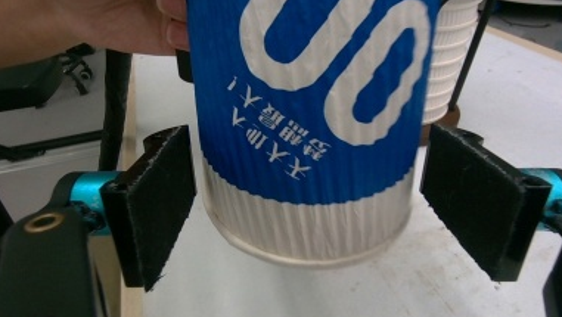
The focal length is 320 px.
<question>Check whether the surface at 108,92 lies at a greater depth than the surface at 502,11. Yes or no?</question>
<answer>No</answer>
<question>Range to the surface at 401,196? Roughly is fine. Say it as you would aloud.</question>
<answer>Four inches</answer>
<question>Depth-wise, which is further back, the surface at 452,108 or the surface at 258,207?</question>
<answer>The surface at 452,108</answer>
<question>Distance between the surface at 440,272 and the surface at 401,196 please
Roughly is fine. Say it as you would aloud.</question>
<answer>Five inches</answer>
<question>Let me know the depth of the surface at 440,272. Roughly is fine. Say it as you would aloud.</question>
<answer>Eight inches</answer>
